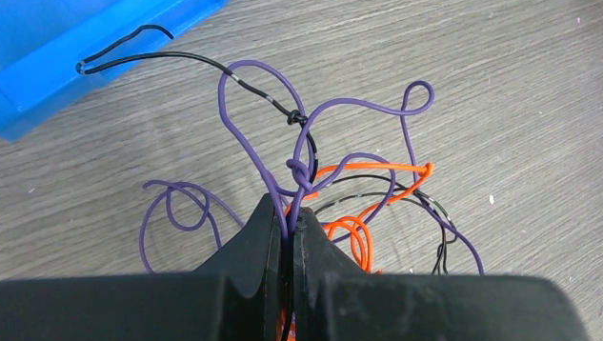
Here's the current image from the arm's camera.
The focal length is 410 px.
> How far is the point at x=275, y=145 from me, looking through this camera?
Approximately 0.230 meters.
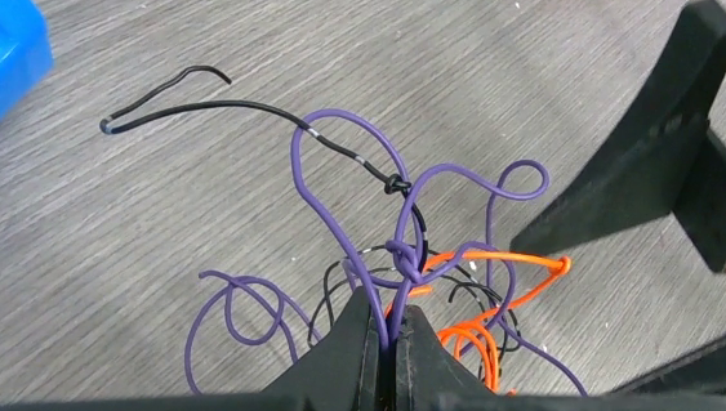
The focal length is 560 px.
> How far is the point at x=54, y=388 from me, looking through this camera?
Approximately 0.208 meters.
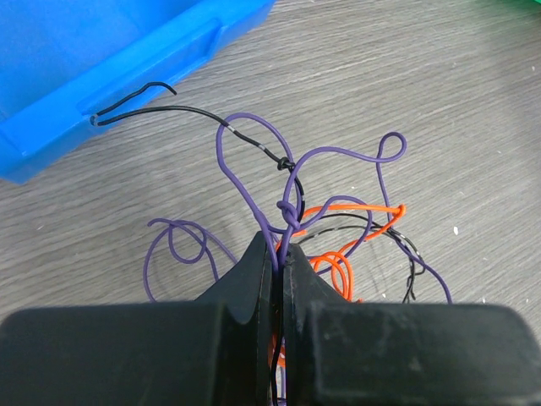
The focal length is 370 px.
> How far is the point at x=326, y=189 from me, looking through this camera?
Approximately 0.242 meters.
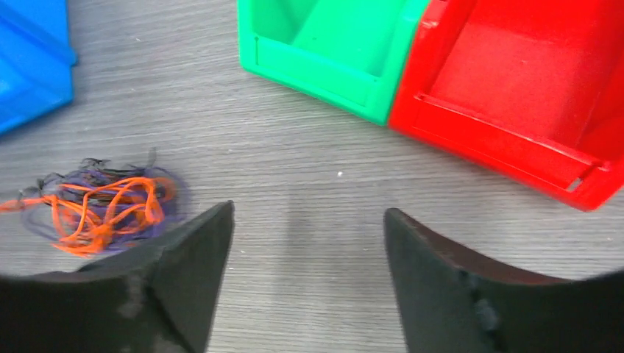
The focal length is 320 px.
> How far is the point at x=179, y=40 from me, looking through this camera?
Approximately 0.303 meters.
